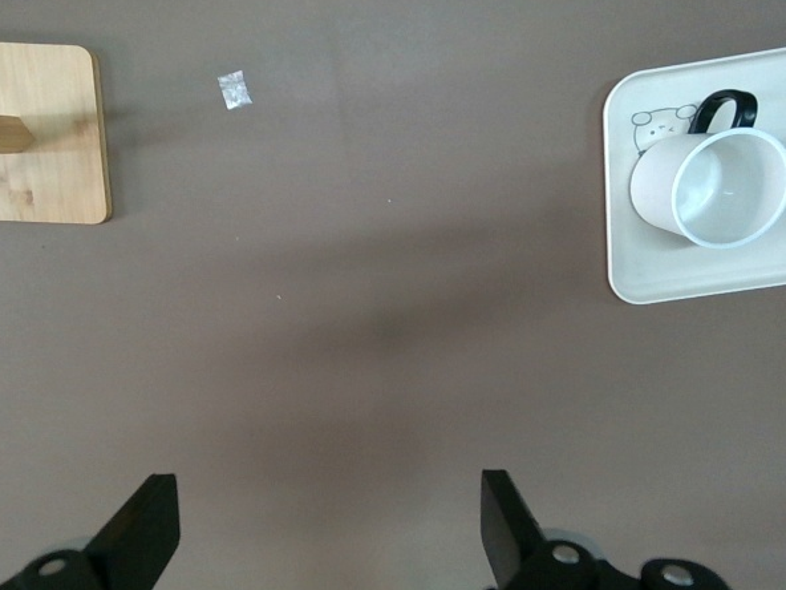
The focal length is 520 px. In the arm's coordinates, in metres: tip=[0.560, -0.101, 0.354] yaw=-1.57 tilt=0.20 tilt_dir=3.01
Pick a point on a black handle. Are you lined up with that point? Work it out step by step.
Black handle: at (746, 102)
Where the gripper would land: (364, 247)
Error right in the picture ≈ 0.307 m
Error up in the picture ≈ 0.128 m
Picture right, in the arm's axes = (cos(yaw), sin(yaw)) = (cos(-1.57), sin(-1.57)) = (0.001, -1.000)
Picture up, in the arm's axes = (-sin(yaw), cos(yaw)) = (1.000, 0.001)
Move = error right * picture right + error up * picture up = 0.307 * (0.001, -1.000) + 0.128 * (1.000, 0.001) = (0.128, -0.307) m
Target = tip + move = (0.560, -0.101) + (0.128, -0.307) = (0.688, -0.408) m
Distance to move = sqrt(0.128^2 + (-0.307)^2) = 0.333 m
Lined up (within 0.02 m)? 0.333 >= 0.02, so no
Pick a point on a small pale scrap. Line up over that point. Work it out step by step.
Small pale scrap: at (233, 84)
Where the gripper would land: (364, 247)
Error right in the picture ≈ -0.119 m
Error up in the picture ≈ 0.153 m
Picture right, in the arm's axes = (cos(yaw), sin(yaw)) = (cos(-1.57), sin(-1.57)) = (0.001, -1.000)
Picture up, in the arm's axes = (-sin(yaw), cos(yaw)) = (1.000, 0.001)
Move = error right * picture right + error up * picture up = -0.119 * (0.001, -1.000) + 0.153 * (1.000, 0.001) = (0.153, 0.119) m
Target = tip + move = (0.560, -0.101) + (0.153, 0.119) = (0.713, 0.018) m
Distance to move = sqrt(0.153^2 + 0.119^2) = 0.194 m
Lined up already (within 0.02 m)? 0.194 >= 0.02, so no
